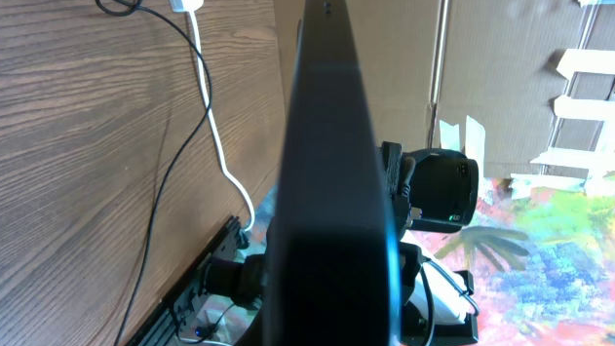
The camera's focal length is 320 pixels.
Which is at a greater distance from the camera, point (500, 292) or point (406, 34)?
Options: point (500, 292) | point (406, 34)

point (500, 292)

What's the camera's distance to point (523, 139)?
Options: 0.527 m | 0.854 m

0.854 m

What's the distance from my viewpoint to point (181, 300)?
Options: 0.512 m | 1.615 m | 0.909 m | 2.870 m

0.512 m

